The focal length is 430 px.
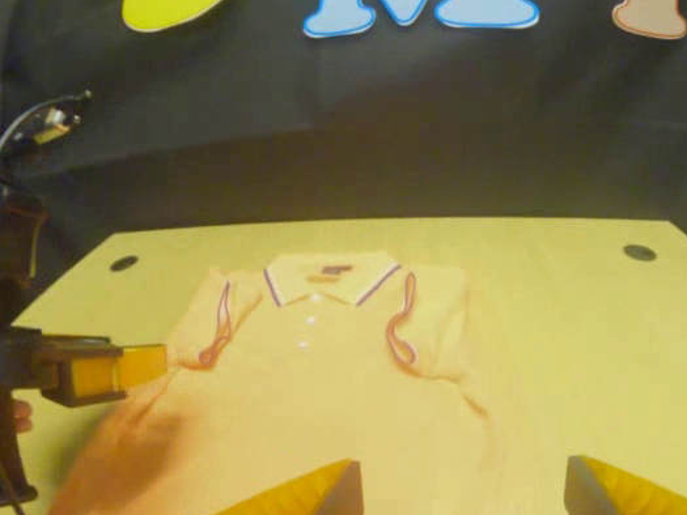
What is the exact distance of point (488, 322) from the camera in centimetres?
41.6

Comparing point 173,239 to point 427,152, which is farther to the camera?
point 173,239

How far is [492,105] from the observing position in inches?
22.68

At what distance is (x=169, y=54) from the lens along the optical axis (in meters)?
0.605

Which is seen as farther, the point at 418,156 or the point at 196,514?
the point at 418,156

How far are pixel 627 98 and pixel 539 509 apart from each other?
0.668 m

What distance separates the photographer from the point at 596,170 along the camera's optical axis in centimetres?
59.9

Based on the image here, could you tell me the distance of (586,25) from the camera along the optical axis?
468 millimetres

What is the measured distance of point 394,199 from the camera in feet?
2.265

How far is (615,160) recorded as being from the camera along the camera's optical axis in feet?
1.901

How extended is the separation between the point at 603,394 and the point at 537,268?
0.248m

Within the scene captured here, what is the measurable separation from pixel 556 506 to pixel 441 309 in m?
0.260

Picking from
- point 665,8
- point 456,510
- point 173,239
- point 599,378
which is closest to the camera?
point 456,510

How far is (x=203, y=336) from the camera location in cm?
41.9

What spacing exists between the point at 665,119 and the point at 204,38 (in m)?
0.793

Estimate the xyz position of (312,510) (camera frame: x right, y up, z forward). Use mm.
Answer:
(-15, -84, 104)

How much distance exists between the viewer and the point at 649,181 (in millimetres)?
583

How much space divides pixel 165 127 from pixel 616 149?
0.780 metres

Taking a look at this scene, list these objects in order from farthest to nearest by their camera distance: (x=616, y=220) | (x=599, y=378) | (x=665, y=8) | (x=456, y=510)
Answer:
(x=616, y=220) > (x=665, y=8) > (x=599, y=378) > (x=456, y=510)

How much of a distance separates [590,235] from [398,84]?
40.9 centimetres

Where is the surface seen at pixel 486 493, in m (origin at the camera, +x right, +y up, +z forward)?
(0.088, -0.185, 0.234)

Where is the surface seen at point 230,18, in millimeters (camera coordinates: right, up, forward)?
(-220, 440, 568)

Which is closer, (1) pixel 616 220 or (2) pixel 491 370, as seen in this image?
(2) pixel 491 370
